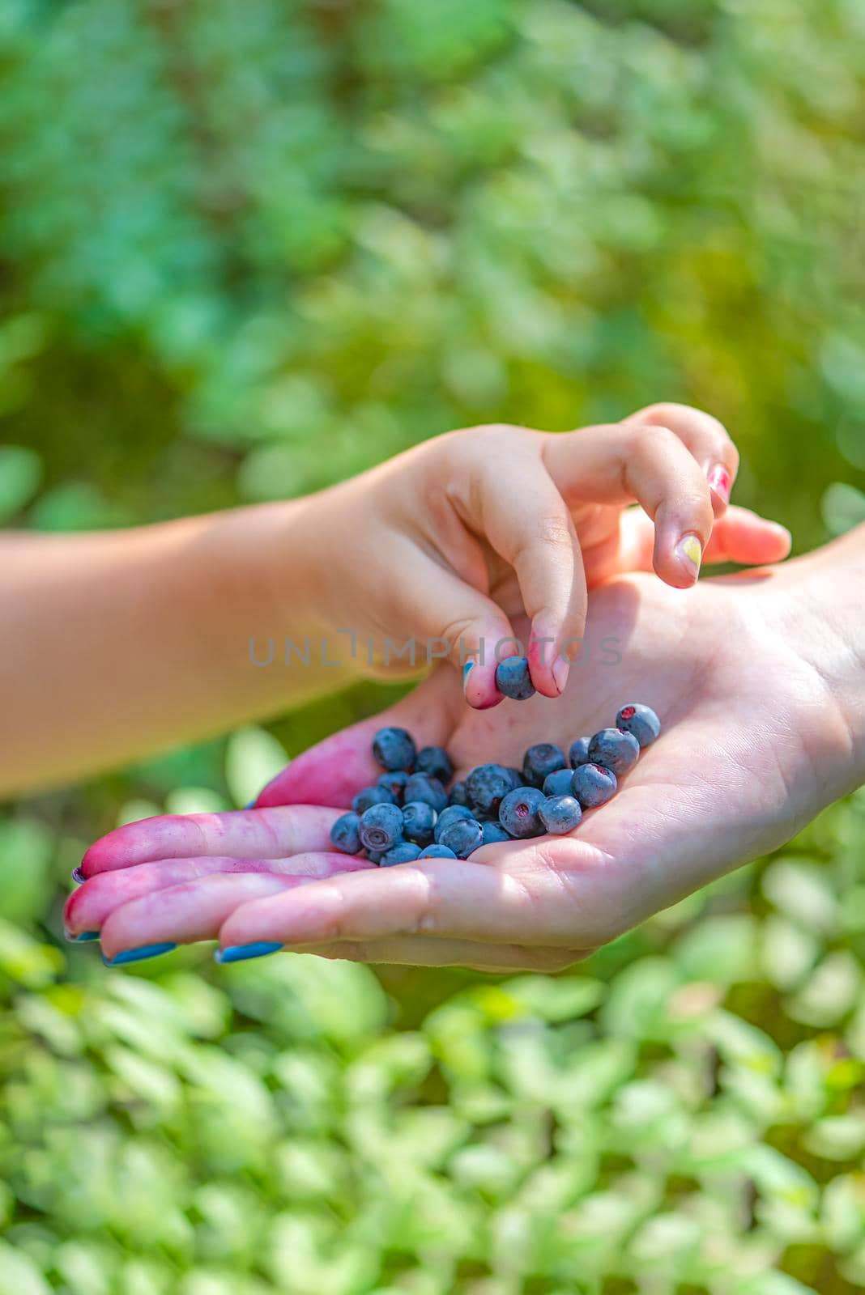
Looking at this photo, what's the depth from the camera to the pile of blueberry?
~39.6 centimetres
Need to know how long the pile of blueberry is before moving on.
~7.5 centimetres
